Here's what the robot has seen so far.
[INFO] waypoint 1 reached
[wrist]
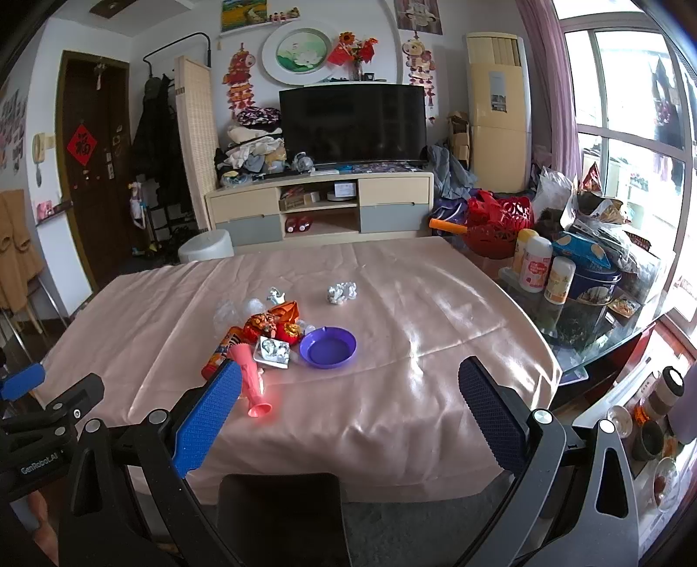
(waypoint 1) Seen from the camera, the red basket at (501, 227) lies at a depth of 19.9 inches.
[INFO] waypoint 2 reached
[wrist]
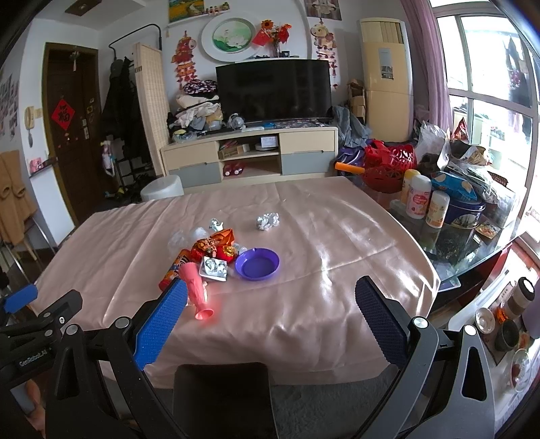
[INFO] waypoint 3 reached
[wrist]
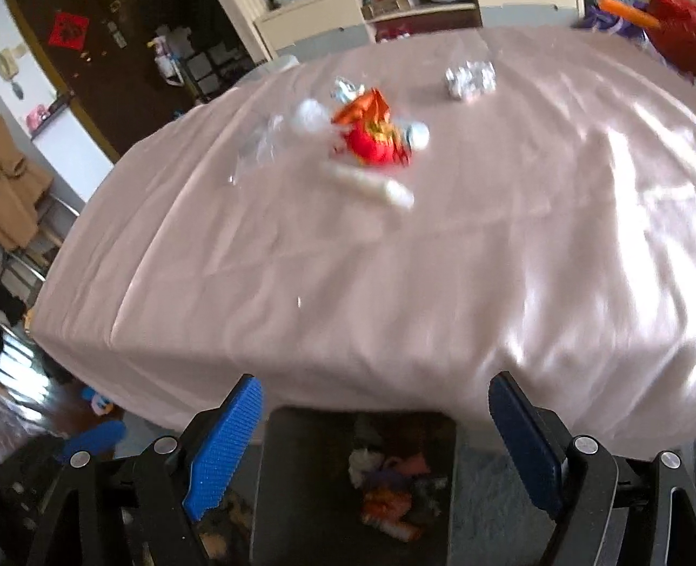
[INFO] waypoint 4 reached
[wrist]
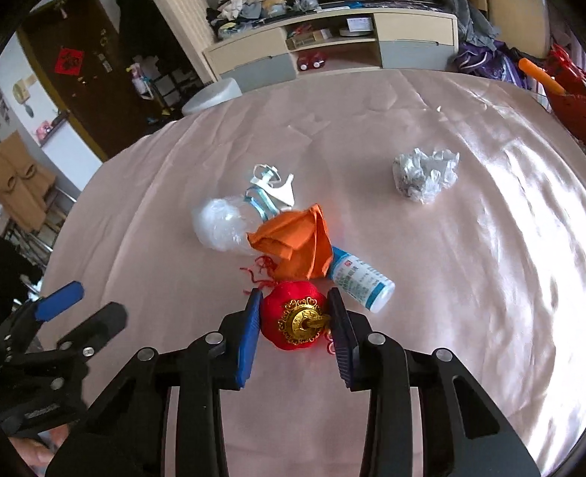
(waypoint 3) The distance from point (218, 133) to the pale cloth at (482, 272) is 15.9 inches.
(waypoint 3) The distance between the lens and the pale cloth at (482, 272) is 6.1 inches.
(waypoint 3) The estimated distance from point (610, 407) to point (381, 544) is 14.7 inches.
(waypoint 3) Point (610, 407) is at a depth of 5.8 inches.
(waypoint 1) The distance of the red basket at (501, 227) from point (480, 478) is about 19.5 inches.
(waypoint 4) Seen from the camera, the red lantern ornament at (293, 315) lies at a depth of 4.0 inches.
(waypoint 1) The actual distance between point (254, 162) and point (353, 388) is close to 70.5 inches.
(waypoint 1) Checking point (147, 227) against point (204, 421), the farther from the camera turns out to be point (147, 227).
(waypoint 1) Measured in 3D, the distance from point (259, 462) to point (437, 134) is 90.7 inches.
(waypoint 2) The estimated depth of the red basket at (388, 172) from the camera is 19.5 inches.
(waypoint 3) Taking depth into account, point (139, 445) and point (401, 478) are 25.5 inches apart.
